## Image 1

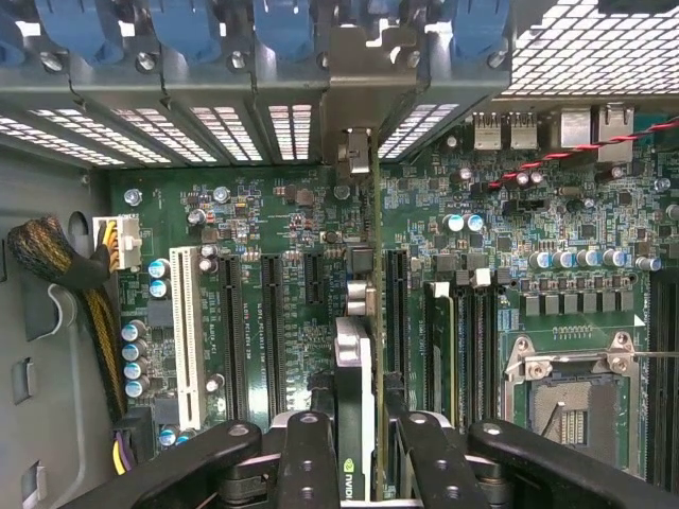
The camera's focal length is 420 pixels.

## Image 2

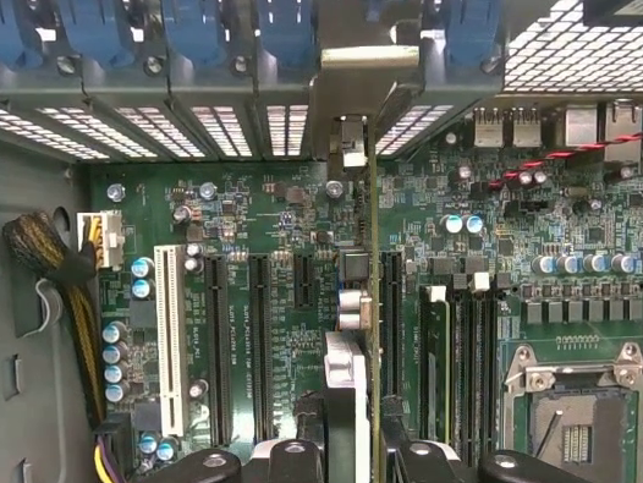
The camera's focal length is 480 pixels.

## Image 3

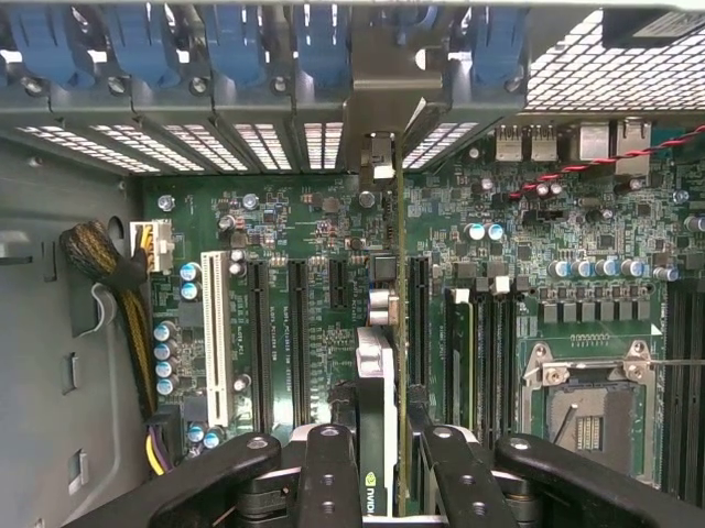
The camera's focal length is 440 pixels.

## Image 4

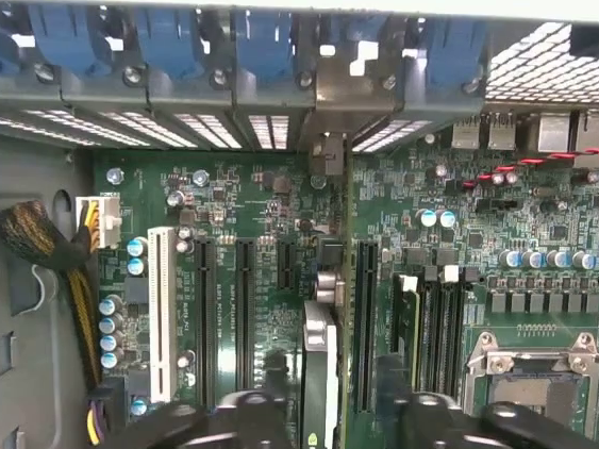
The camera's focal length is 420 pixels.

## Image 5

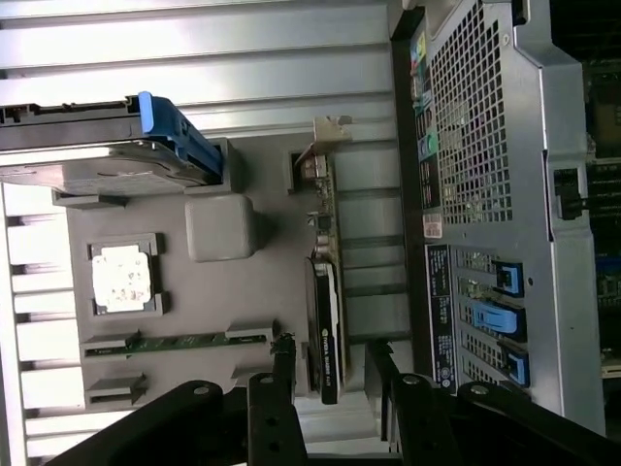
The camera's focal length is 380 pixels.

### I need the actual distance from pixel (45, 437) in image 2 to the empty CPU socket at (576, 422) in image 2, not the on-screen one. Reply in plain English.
Around 0.243 m, point to point.

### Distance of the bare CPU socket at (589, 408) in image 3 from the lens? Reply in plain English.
It's about 0.236 m away.

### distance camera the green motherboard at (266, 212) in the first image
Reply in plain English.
0.205 m.

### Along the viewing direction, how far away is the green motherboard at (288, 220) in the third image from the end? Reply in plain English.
0.221 m, roughly.

